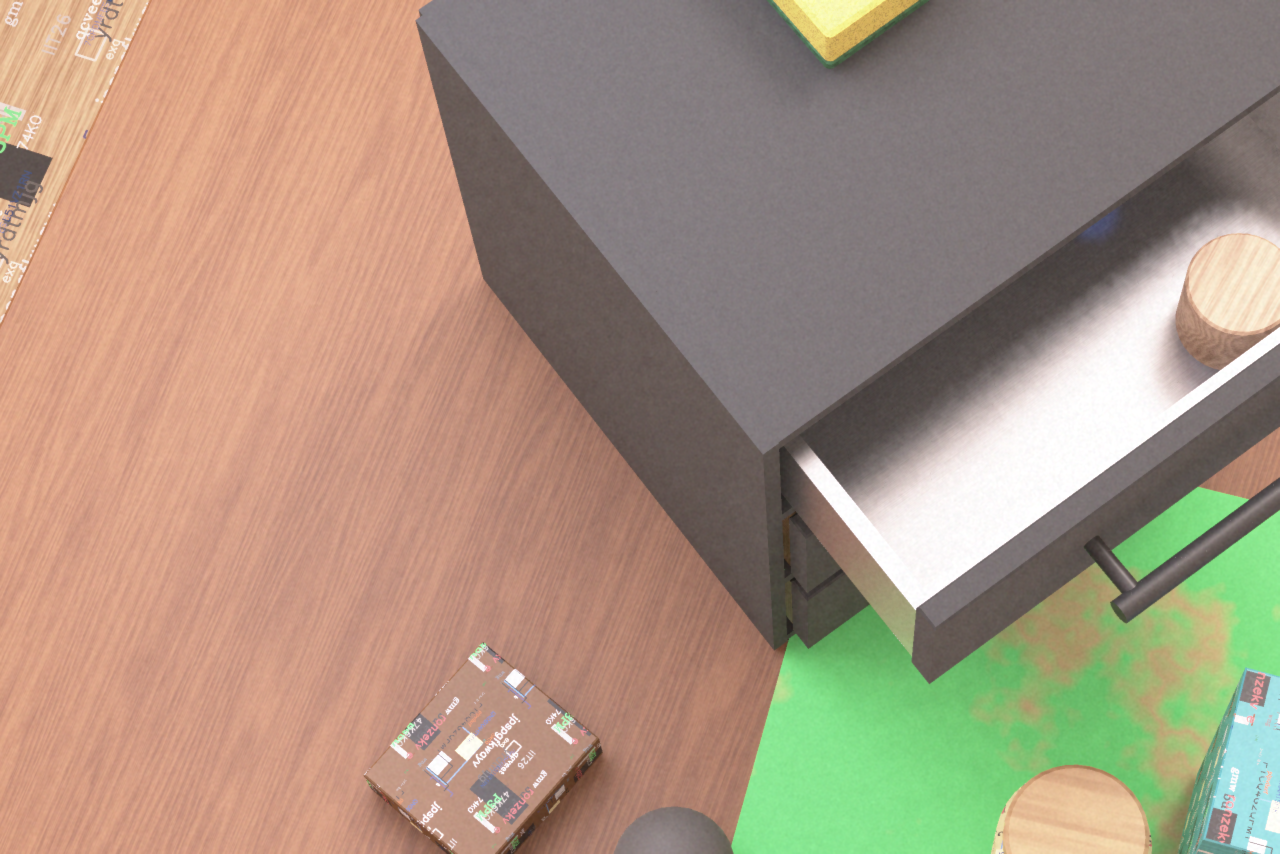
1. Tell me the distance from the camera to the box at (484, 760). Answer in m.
1.48 m
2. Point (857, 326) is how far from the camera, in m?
1.28 m
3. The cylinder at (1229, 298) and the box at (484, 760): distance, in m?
0.41 m
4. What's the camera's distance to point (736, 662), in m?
1.52 m
